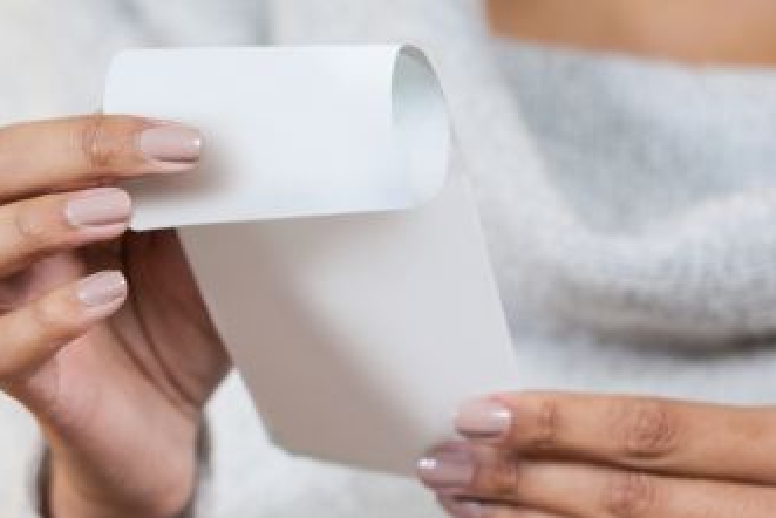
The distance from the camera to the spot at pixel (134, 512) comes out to 1188 mm.
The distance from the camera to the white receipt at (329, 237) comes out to 1085 mm.
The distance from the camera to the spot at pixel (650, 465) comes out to 1097 mm.
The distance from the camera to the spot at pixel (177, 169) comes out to 1036 mm.
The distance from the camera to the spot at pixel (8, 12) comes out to 1384 mm.
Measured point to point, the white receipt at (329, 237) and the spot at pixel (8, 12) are 336 mm apart.
